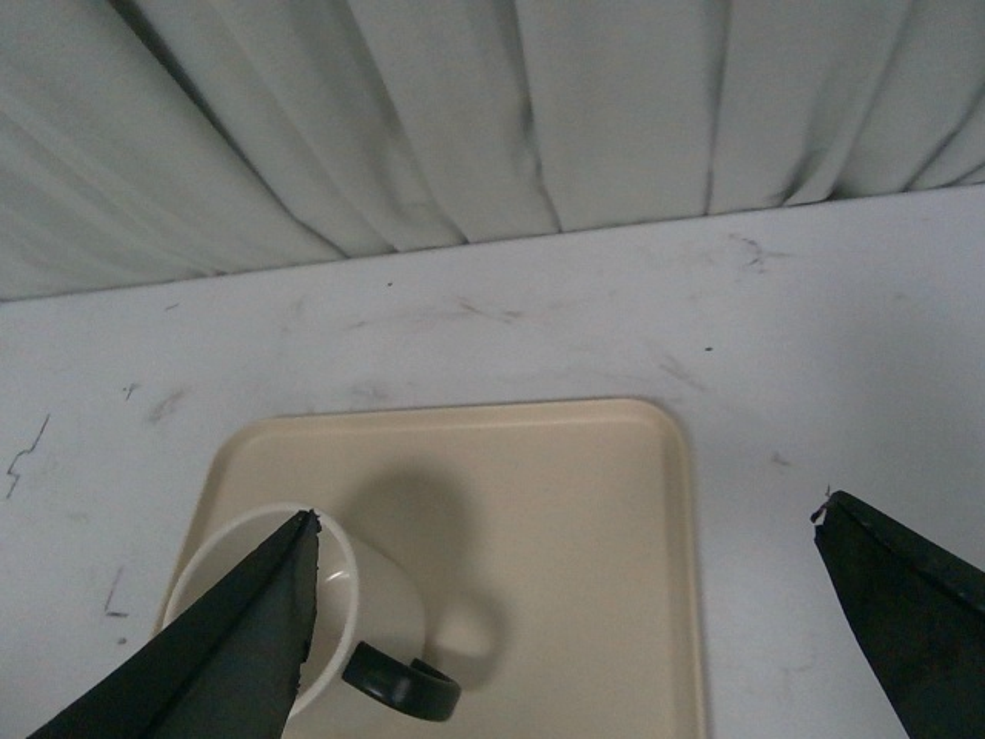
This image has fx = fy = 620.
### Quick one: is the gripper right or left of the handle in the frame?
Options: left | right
right

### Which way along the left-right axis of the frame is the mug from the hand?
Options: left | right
left

